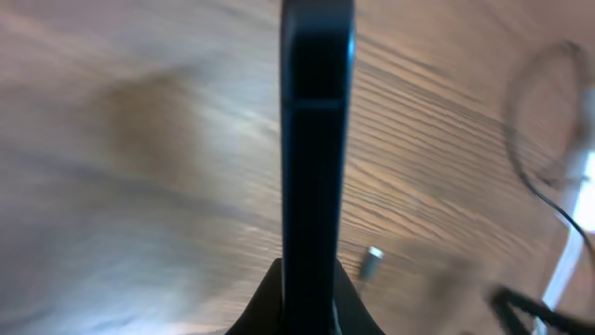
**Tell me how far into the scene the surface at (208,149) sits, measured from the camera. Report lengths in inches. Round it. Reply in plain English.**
The surface at (208,149) is at a depth of 8 in.

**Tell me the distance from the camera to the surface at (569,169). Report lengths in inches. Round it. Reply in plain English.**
Looking through the camera, the surface at (569,169) is about 17 in away.

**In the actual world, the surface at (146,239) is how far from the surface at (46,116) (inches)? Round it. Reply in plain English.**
Straight-line distance, the surface at (146,239) to the surface at (46,116): 4 in.

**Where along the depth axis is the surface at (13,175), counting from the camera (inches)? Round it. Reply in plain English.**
Along the camera's viewing axis, the surface at (13,175) is 7 in out.

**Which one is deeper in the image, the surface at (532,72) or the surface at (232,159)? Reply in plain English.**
Comparing how far the surface at (232,159) and the surface at (532,72) are from the camera, the farther is the surface at (532,72).

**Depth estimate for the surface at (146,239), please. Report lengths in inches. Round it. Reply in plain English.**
In this image, the depth of the surface at (146,239) is roughly 8 in.

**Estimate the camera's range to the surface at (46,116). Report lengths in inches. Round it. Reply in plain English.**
From the viewpoint of this photo, the surface at (46,116) is 7 in away.

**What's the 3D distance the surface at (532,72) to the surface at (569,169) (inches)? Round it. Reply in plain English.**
Taking depth into account, the surface at (532,72) and the surface at (569,169) are 7 in apart.

